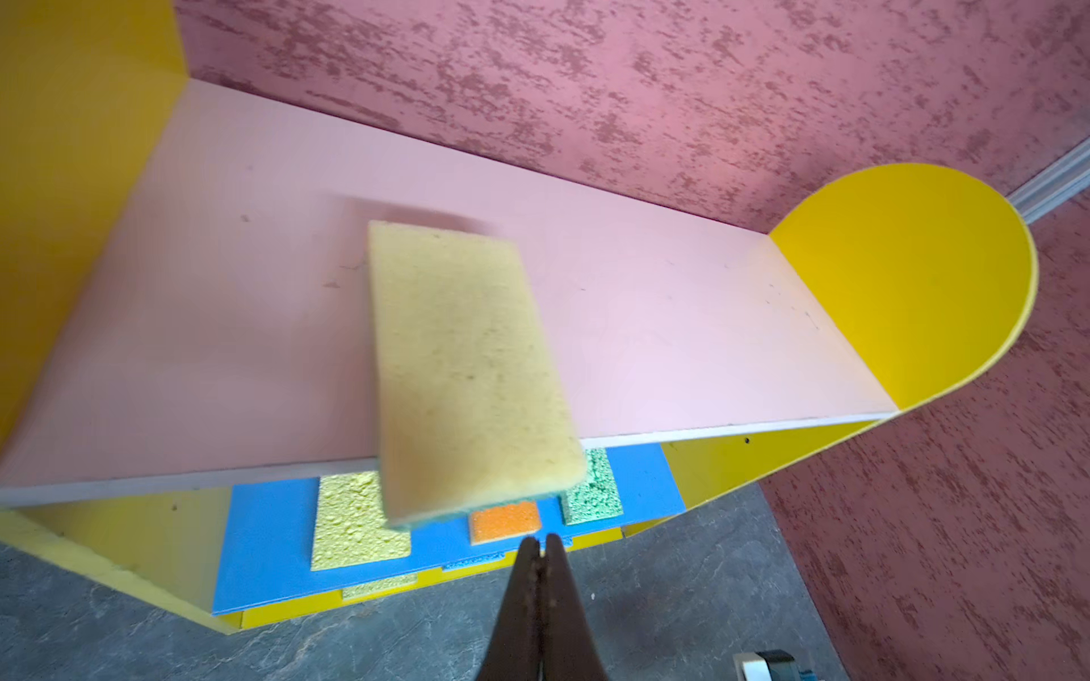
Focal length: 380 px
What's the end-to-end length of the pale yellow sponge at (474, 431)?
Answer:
I'd say 11 centimeters.
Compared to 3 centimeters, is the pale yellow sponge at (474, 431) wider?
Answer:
yes
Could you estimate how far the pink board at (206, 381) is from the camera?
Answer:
Estimated at 12 centimeters.
